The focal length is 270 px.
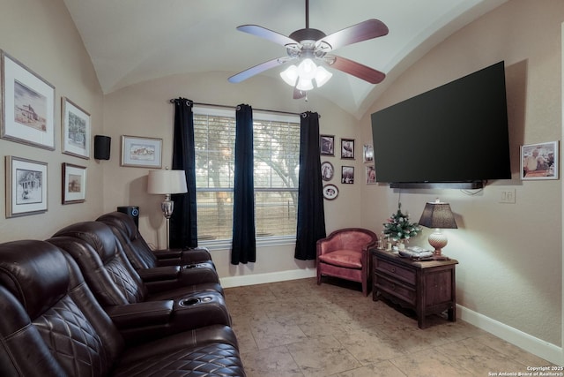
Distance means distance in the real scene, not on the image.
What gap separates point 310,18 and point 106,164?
9.06 ft

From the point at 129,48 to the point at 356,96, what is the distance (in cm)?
283

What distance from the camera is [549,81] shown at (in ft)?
6.68

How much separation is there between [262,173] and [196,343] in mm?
2632

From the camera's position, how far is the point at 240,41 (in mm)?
2934

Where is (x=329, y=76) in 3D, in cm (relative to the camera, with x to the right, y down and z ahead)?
(38, -91, 218)

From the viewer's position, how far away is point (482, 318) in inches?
99.0

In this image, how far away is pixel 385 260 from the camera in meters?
2.96

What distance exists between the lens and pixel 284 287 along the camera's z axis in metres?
3.63

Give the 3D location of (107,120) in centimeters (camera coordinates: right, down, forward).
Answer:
(-204, -80, 316)

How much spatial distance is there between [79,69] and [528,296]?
168 inches

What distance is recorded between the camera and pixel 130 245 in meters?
2.44

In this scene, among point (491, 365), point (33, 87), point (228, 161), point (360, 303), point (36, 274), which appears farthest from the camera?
point (228, 161)

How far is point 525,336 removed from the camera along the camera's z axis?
2.19 metres

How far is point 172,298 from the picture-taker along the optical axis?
2.08m

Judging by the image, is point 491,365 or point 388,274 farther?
point 388,274

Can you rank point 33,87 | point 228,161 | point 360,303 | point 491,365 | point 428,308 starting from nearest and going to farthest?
point 33,87 → point 491,365 → point 428,308 → point 360,303 → point 228,161

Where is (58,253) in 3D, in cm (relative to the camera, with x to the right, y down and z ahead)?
(-101, 30, 122)

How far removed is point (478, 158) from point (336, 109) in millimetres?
2223

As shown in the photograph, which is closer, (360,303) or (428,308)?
(428,308)

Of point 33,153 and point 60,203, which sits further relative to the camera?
point 60,203

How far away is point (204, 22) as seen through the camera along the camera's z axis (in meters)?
2.51

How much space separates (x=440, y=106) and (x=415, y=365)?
227 centimetres
